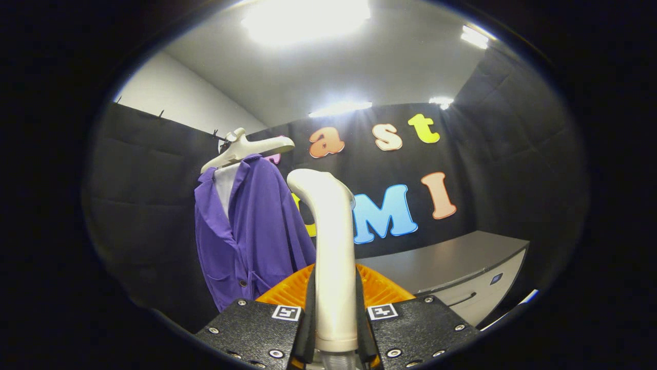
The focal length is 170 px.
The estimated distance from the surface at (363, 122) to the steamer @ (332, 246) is 112.5 centimetres.
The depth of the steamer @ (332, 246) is 12.0 centimetres.
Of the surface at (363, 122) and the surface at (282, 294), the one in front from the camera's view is the surface at (282, 294).
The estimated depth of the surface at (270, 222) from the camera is 36.3 centimetres.
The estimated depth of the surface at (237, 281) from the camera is 31.7 centimetres.
